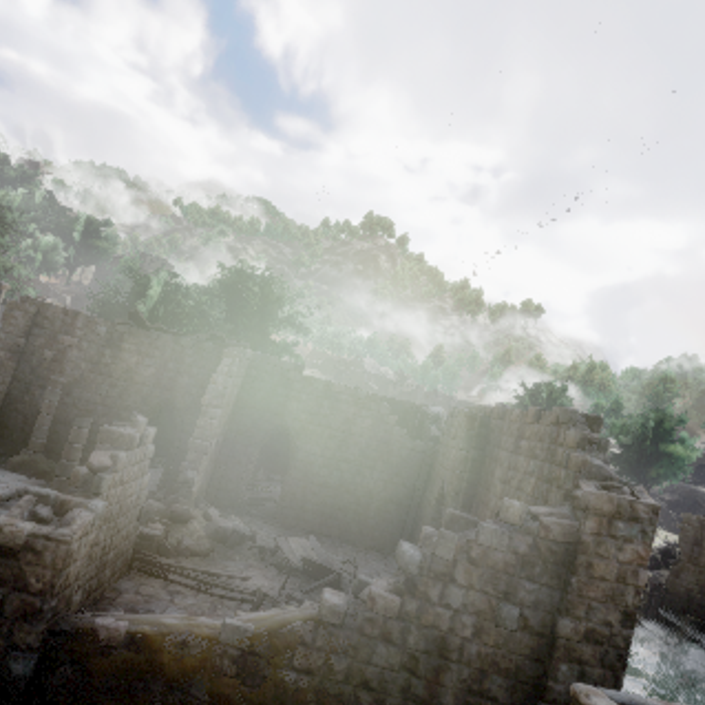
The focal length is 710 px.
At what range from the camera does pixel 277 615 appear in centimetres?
1298

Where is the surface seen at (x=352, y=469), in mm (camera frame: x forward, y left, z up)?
(32387, -58, -5220)

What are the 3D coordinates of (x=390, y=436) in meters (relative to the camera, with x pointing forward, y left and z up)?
(32.50, -1.76, -3.77)

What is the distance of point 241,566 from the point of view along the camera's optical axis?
23.4m

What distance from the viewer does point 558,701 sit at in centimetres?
1240

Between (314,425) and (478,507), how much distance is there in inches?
492

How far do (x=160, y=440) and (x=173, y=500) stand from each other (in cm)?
1690

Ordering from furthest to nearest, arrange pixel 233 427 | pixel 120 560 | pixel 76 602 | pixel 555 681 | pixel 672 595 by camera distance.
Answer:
1. pixel 672 595
2. pixel 233 427
3. pixel 120 560
4. pixel 76 602
5. pixel 555 681

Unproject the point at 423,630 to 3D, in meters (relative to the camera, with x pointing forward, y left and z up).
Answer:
(12.74, -1.26, -4.85)

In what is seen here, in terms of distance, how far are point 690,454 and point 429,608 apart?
73.4 metres

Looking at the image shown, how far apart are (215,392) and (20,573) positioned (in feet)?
51.7

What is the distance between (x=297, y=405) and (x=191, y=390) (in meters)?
4.79

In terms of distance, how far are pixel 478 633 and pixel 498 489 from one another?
282 inches

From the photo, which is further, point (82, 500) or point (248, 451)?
point (248, 451)

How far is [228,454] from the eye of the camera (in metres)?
31.9

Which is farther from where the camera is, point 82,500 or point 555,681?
point 82,500

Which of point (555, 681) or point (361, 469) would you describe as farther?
point (361, 469)

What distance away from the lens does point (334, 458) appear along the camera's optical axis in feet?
106

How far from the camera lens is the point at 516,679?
12696mm

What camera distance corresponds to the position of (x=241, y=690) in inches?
495

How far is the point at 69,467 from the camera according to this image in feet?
73.0

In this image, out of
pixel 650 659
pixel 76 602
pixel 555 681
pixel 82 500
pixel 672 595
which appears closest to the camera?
pixel 555 681

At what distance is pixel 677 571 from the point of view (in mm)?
50354
